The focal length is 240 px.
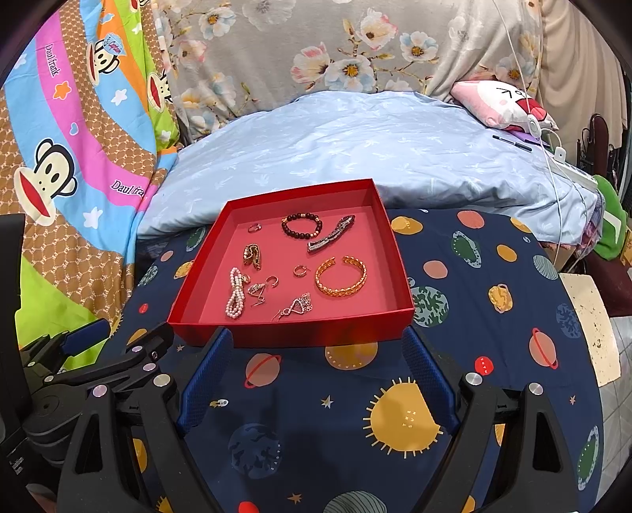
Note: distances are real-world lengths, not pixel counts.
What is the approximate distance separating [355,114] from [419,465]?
0.908 metres

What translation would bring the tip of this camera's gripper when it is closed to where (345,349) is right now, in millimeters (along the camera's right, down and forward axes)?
(26, 43, 93)

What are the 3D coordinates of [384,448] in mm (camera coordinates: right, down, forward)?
(53, 145, 149)

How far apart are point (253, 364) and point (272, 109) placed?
1.119 metres

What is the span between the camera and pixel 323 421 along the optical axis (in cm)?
17.5

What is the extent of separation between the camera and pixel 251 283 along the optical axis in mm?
307

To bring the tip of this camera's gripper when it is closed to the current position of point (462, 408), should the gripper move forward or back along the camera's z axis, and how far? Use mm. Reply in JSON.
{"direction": "back", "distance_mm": 73}

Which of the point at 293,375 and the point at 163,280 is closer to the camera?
the point at 293,375

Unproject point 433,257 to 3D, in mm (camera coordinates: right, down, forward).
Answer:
(146, -11, 285)

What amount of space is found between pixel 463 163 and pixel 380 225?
26.6 centimetres

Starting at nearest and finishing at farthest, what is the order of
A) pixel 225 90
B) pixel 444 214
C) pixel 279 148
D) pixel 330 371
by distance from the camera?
pixel 330 371, pixel 444 214, pixel 279 148, pixel 225 90

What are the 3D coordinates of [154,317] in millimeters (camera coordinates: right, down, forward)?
(-237, 76, 293)

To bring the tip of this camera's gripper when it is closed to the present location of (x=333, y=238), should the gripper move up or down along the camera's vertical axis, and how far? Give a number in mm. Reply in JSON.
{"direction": "up", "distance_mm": 73}

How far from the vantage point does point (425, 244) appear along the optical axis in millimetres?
303

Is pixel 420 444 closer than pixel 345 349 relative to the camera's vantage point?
Yes

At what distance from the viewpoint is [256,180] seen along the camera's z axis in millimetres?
450

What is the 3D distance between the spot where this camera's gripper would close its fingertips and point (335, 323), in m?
0.069

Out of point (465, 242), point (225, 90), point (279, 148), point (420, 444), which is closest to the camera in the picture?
point (420, 444)

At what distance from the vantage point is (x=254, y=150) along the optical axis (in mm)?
601

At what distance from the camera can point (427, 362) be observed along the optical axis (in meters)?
0.079

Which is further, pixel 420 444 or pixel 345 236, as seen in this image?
pixel 345 236

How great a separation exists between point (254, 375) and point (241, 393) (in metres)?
0.023

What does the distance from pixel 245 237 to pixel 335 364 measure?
25.4 centimetres

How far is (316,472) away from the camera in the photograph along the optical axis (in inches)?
5.67

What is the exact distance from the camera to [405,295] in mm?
207

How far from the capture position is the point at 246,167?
0.514 m
